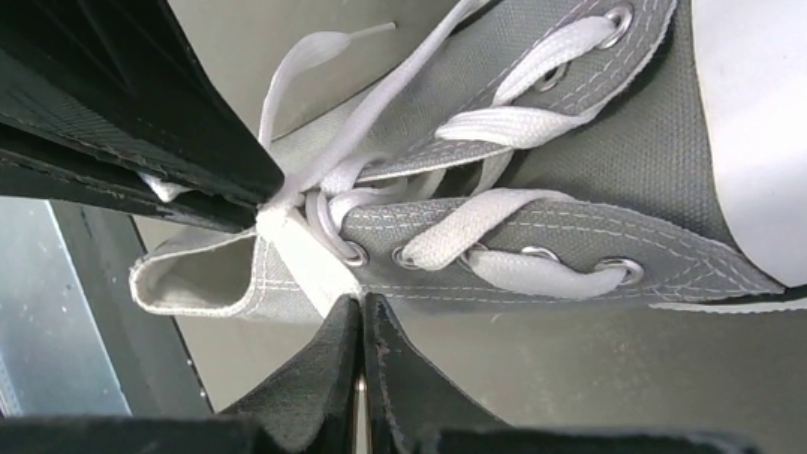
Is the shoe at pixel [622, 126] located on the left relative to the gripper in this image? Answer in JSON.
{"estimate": false}

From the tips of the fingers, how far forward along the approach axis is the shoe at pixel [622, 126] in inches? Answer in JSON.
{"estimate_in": 0.4}

